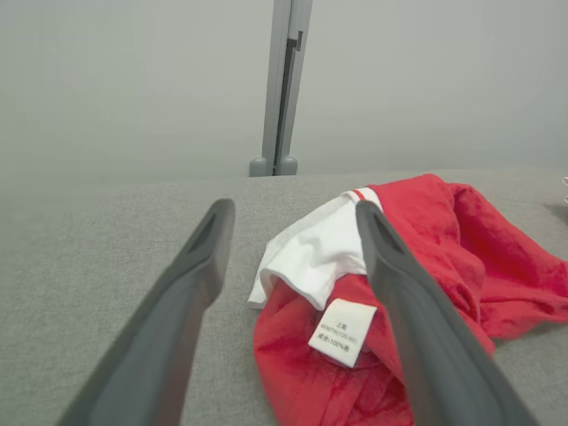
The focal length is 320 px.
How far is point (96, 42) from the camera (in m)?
0.497
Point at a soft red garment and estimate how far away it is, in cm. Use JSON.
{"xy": [511, 286], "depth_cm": 25.0}
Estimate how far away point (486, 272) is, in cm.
26.0
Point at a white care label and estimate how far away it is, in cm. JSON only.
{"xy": [339, 336], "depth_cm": 16.0}
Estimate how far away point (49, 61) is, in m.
0.492
